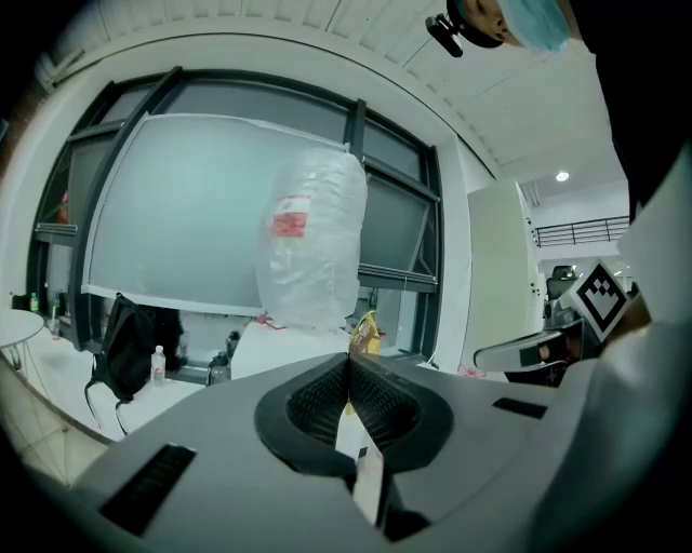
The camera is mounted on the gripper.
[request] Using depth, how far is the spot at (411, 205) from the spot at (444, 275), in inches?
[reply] approximately 30.4in
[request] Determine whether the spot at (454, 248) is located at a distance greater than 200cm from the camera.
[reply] no
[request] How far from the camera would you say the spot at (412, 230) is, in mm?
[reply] approximately 1549mm
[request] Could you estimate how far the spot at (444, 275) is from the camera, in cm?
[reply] approximately 139.9cm
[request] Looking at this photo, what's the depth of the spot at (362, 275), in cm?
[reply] approximately 109.0cm
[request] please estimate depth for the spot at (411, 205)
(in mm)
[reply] approximately 1509mm
